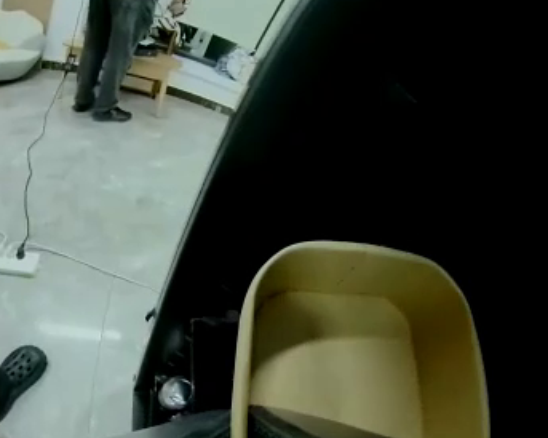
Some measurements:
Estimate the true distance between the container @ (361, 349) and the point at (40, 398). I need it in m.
My estimate is 0.880 meters.

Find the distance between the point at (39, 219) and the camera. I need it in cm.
Somewhere near 80.9 centimeters.

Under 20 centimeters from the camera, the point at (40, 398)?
No.

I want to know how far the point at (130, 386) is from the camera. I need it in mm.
Roughly 560 millimeters from the viewpoint.

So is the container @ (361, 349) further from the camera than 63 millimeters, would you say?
Yes.

